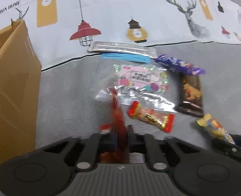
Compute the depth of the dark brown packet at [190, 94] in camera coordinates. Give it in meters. The depth is 0.212 metres.
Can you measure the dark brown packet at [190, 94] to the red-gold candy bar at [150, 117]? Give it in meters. It's about 0.090 metres.
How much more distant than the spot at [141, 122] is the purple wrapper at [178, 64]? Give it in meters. About 0.038 metres further away.
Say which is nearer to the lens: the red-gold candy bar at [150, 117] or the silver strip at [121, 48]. The red-gold candy bar, it seems.
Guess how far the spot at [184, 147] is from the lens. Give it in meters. The depth is 0.078 metres.
